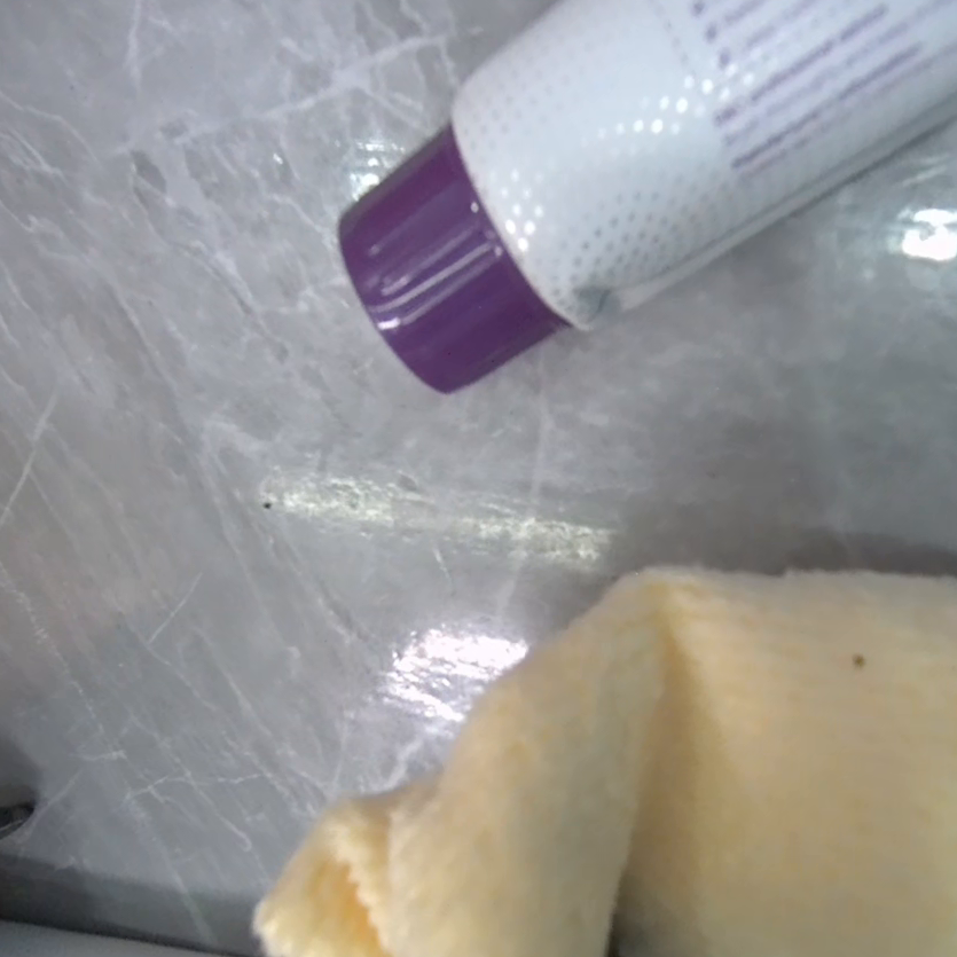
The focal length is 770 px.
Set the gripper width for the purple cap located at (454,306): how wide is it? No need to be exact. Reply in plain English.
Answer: The real width of the purple cap located at (454,306) is roughly 18 mm.
